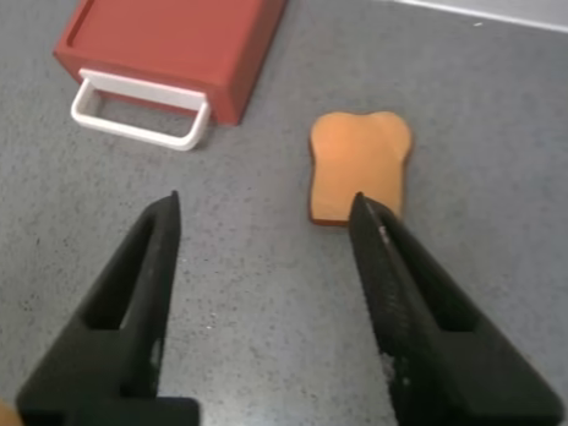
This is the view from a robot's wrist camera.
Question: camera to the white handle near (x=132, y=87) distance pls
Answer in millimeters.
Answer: Maybe 414 millimeters.

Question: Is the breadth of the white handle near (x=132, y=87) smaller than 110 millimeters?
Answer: Yes

